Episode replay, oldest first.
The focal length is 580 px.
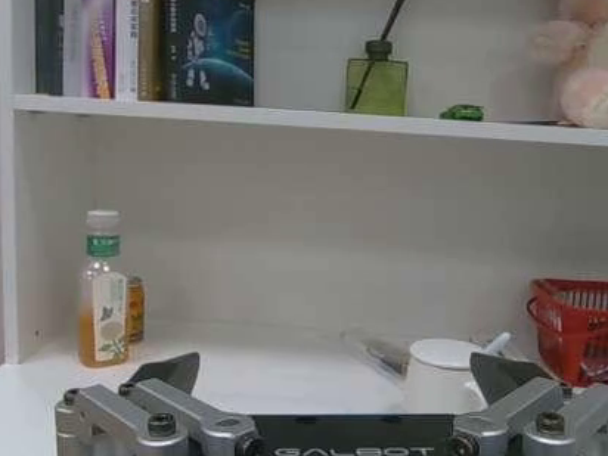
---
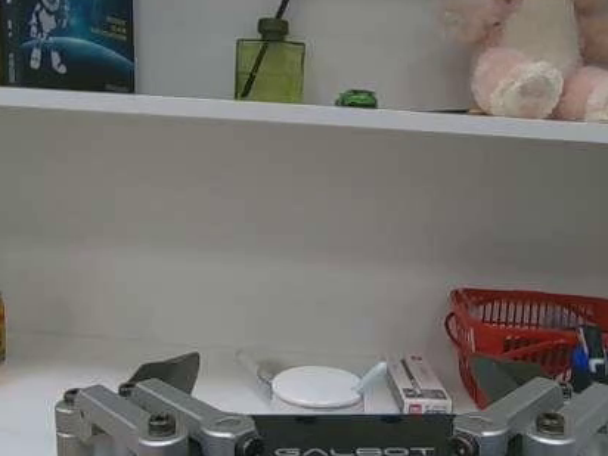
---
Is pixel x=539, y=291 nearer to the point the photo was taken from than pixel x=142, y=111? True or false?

False.

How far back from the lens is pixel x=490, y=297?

78.8cm.

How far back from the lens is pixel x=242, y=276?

80.8cm.

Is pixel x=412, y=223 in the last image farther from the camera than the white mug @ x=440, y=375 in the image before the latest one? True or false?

True.

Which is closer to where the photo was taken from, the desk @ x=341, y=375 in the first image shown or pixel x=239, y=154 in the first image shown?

The desk @ x=341, y=375 in the first image shown.

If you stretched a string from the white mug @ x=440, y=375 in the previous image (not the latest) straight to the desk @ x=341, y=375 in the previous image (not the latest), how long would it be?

21.3cm.

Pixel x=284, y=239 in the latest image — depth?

79.8cm.

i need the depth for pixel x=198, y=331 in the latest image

82.3cm.

